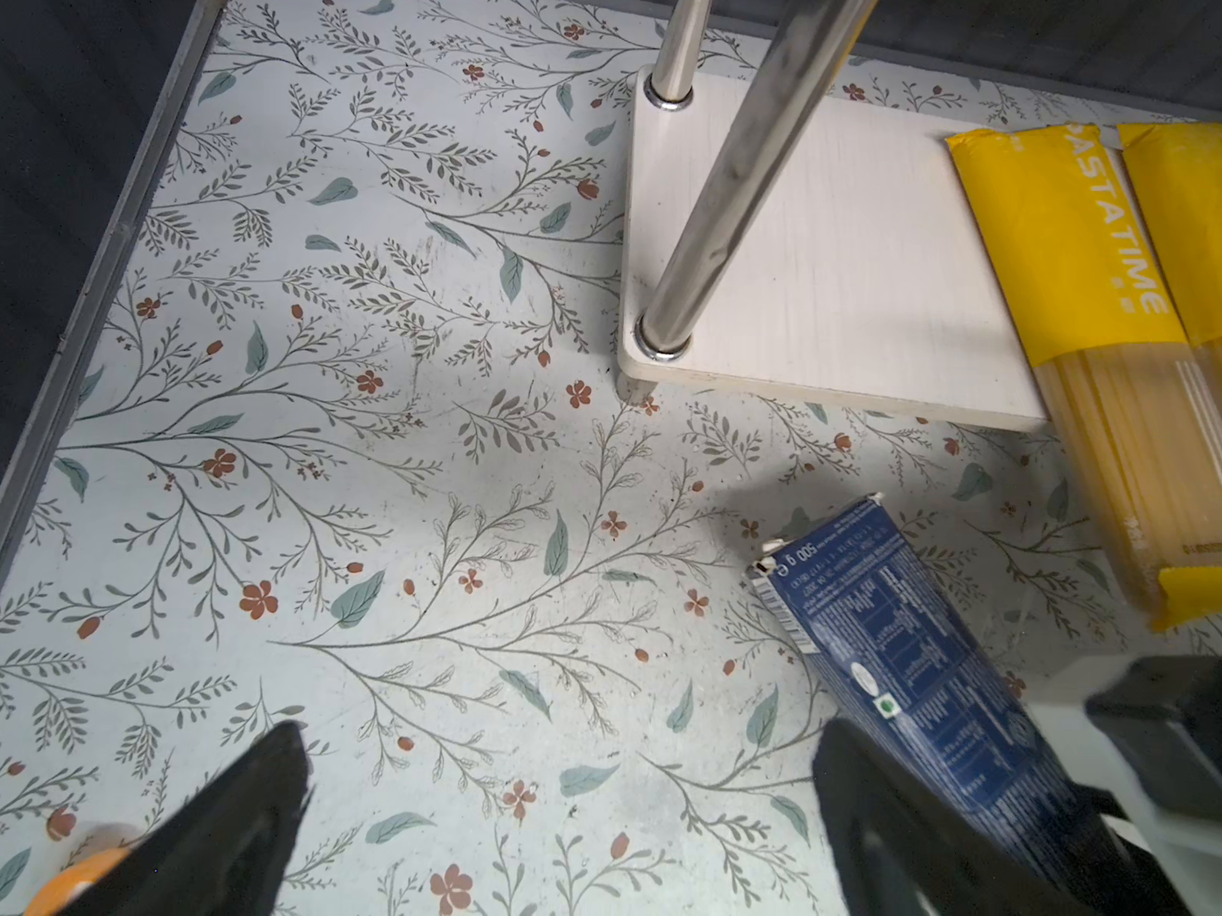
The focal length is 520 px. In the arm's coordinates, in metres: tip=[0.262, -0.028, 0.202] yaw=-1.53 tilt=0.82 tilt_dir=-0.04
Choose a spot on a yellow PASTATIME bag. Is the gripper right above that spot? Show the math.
Yellow PASTATIME bag: at (1169, 496)
Going straight down, the gripper lands at: (522, 689)
Gap right in the image ≈ 0.304 m
Gap up in the image ≈ 0.082 m
Image right, in the arm's axes = (cos(yaw), sin(yaw)) = (cos(-1.53), sin(-1.53)) = (0.041, -0.999)
Image up, in the arm's axes = (-sin(yaw), cos(yaw)) = (0.999, 0.041)
Move = gap right × image right + gap up × image up = 0.304 × (0.041, -0.999) + 0.082 × (0.999, 0.041) = (0.094, -0.300) m
New position = tip + move = (0.262, -0.028) + (0.094, -0.300) = (0.356, -0.328) m
Distance to move = √(0.094² + (-0.300)²) = 0.314 m
Lined up (within 0.02 m)? 0.314 ≥ 0.02, so no
